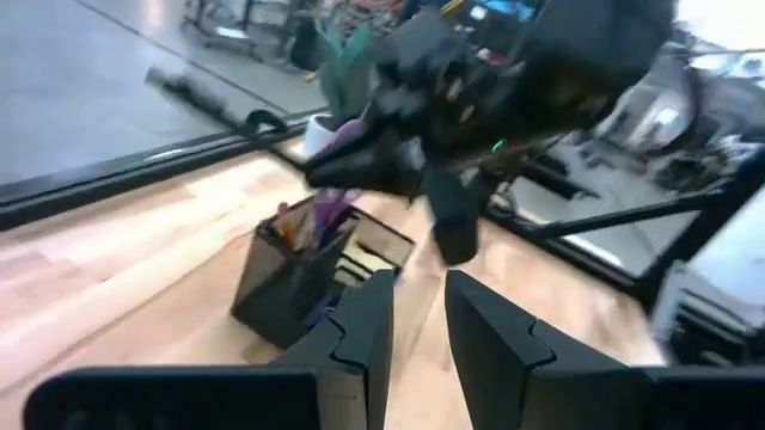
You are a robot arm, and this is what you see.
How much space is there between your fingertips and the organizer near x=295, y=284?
243 mm

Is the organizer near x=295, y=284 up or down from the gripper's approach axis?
down

